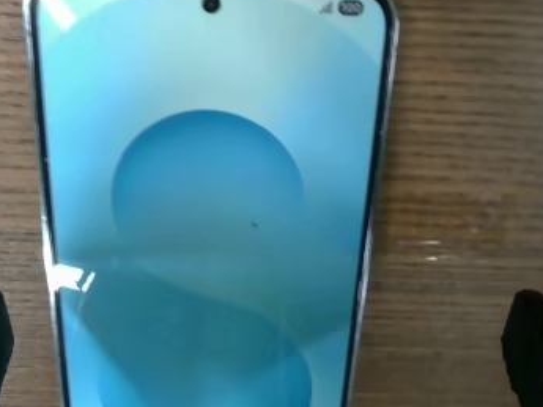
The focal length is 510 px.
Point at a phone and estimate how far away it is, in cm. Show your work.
Position in the image: (210, 76)
Endpoints: (43, 193), (373, 193)
Span in pixels = 373 - 43 = 330 px
True span ~ 7.0 cm
Depth = focal length * true span / span in pixels = 510 * 7.0 / 330 = 10.8 cm
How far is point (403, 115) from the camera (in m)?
0.112
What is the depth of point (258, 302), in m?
0.115
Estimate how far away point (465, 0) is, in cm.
10.5
